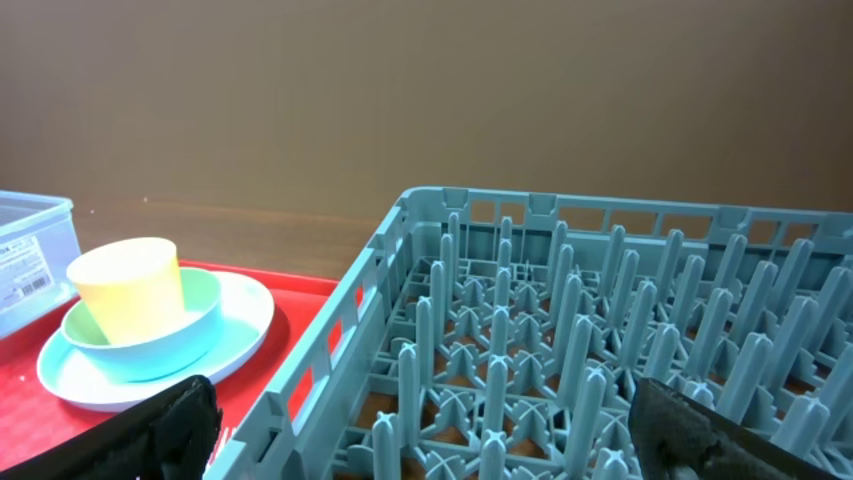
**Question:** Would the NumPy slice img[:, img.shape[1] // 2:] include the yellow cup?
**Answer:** no

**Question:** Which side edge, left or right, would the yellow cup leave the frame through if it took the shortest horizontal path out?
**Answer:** left

